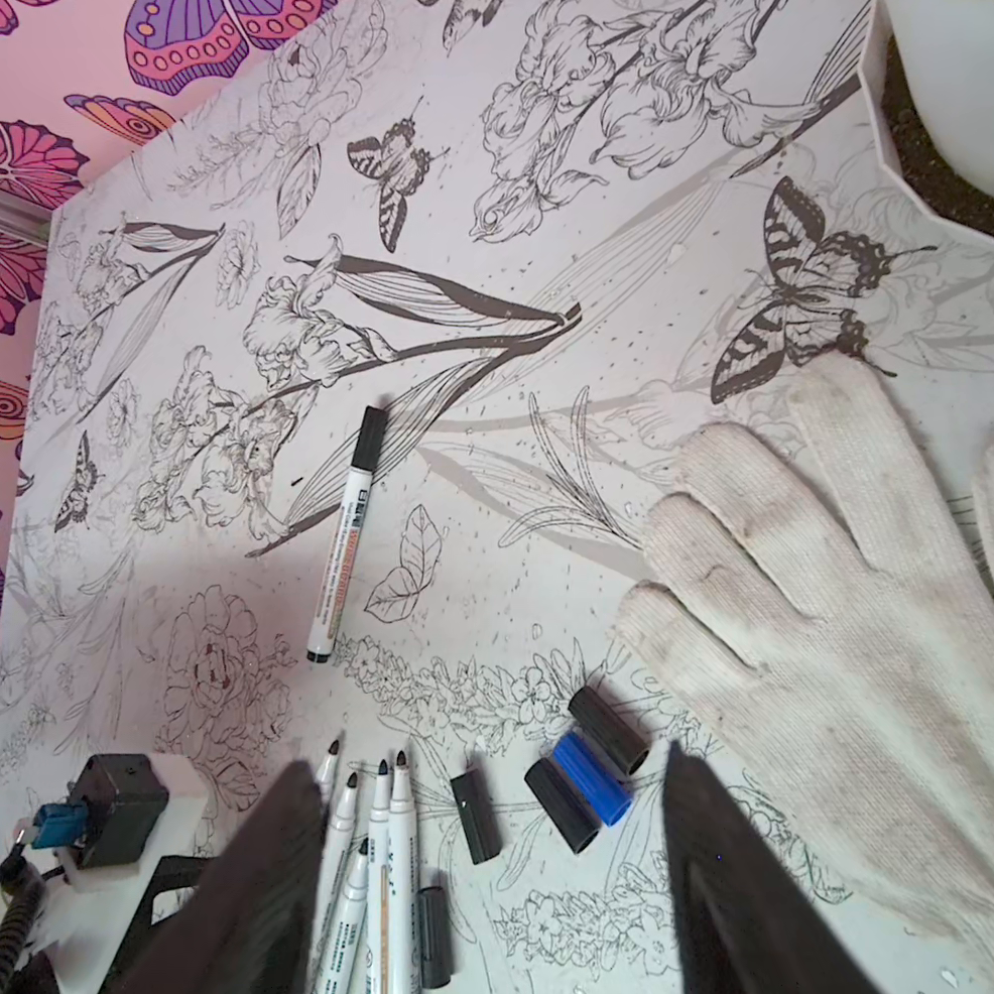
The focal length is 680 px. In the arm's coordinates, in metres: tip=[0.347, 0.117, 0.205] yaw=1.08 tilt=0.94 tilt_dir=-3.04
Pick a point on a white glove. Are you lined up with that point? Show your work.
White glove: pixel (898, 641)
Where the gripper would land if lowered vertically: (814, 697)
Offset right in the picture ≈ 0.029 m
Offset up in the picture ≈ 0.019 m
Picture right, in the arm's axes = (cos(yaw), sin(yaw)) = (cos(1.08), sin(1.08)) = (0.471, 0.882)
Picture up, in the arm's axes = (-sin(yaw), cos(yaw)) = (-0.882, 0.471)
Move = offset right × picture right + offset up × picture up = 0.029 × (0.471, 0.882) + 0.019 × (-0.882, 0.471) = (-0.003, 0.035) m
Target = tip + move = (0.347, 0.117) + (-0.003, 0.035) = (0.344, 0.152) m
Length of the move = √((-0.003)² + 0.035²) = 0.035 m
Lined up (within 0.02 m)? 0.035 ≥ 0.02, so no
